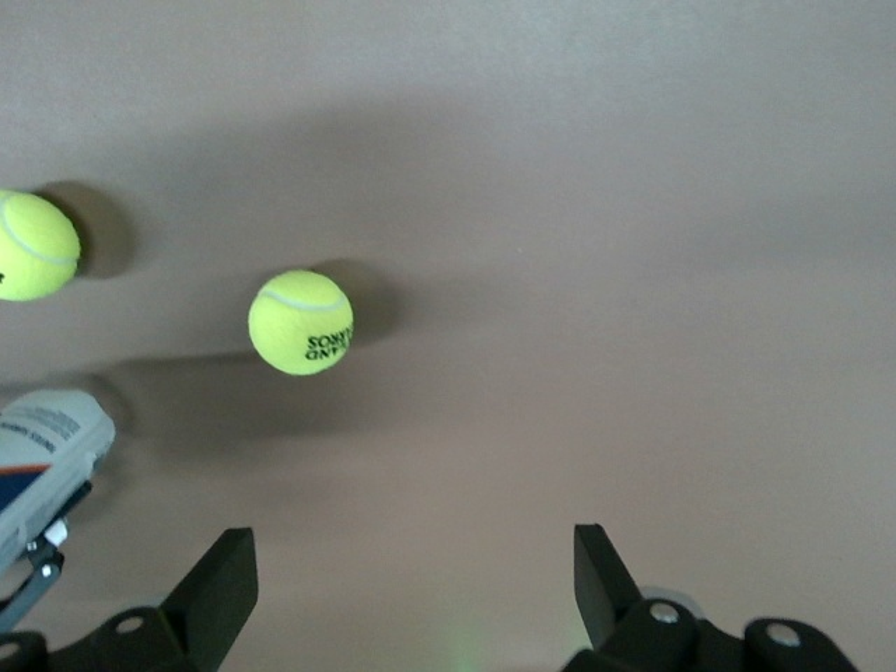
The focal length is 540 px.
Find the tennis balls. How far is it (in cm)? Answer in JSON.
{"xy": [31, 245], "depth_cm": 32.5}
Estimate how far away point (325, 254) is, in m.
0.377
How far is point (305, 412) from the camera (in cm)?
43.5
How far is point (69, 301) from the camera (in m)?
0.392
